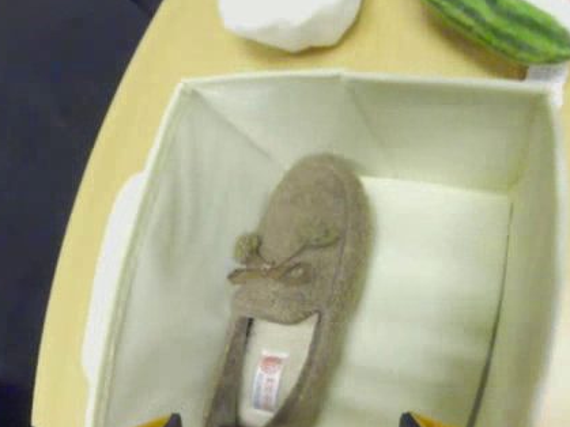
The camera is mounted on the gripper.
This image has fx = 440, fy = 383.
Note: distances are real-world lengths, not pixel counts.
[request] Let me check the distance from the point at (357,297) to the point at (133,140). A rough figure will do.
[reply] 326 mm
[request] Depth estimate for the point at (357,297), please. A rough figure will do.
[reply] 308 mm
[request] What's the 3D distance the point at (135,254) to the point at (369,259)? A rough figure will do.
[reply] 172 mm
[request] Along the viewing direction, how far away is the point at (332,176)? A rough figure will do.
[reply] 274 mm
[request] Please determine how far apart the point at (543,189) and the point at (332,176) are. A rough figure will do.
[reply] 133 mm
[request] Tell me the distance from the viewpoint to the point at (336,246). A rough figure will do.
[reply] 253 mm
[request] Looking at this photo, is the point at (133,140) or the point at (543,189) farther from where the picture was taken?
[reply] The point at (133,140)
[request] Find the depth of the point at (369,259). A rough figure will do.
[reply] 314 mm
